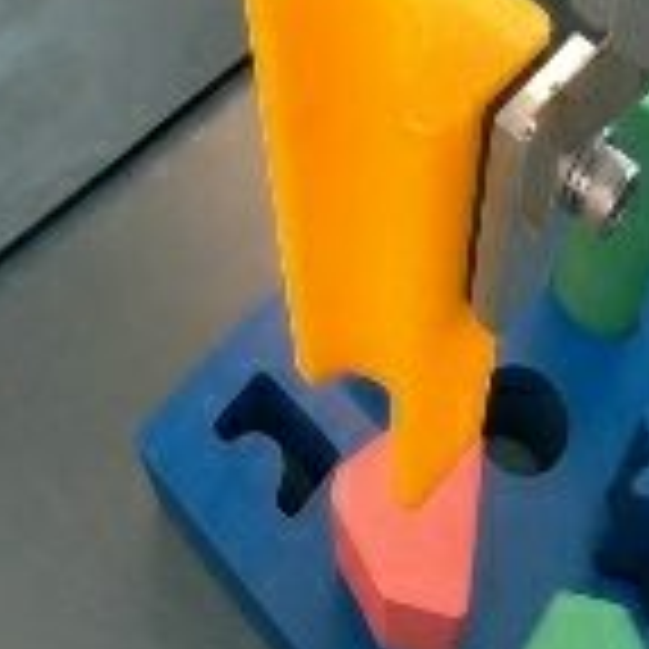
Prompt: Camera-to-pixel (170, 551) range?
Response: About 34.4 centimeters.

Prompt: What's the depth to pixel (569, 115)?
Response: 10.4 centimeters.

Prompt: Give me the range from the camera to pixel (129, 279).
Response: 42.0 centimeters from the camera.

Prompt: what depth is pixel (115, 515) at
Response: 35.4 centimeters from the camera.

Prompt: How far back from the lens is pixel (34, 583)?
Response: Roughly 34.1 centimeters from the viewpoint.

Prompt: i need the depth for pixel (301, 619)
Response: I'd say 27.4 centimeters.

